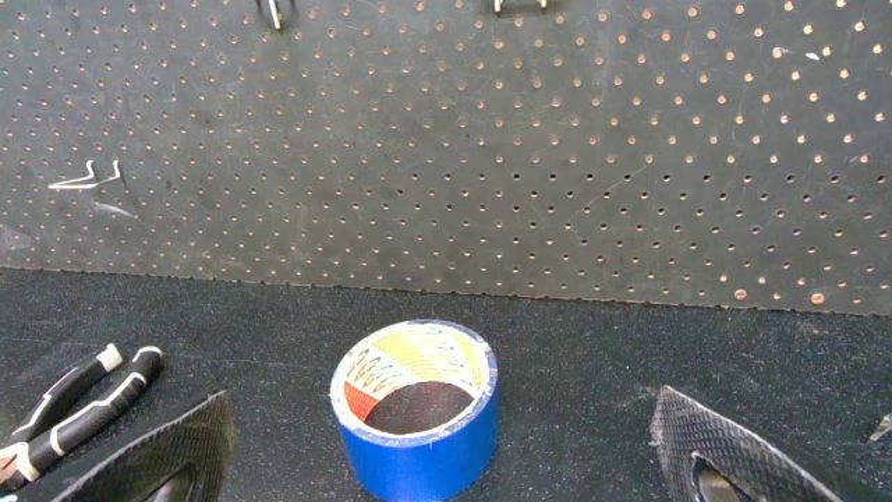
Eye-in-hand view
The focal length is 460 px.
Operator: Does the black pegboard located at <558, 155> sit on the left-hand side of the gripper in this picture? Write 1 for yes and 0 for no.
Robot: 0
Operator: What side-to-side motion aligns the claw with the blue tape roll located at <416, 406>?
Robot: left 0.020 m
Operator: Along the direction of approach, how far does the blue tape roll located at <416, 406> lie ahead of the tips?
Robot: 0.137 m
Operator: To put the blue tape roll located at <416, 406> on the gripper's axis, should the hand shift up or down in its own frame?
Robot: down
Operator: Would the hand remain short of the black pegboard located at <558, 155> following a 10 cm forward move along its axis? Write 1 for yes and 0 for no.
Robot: 1
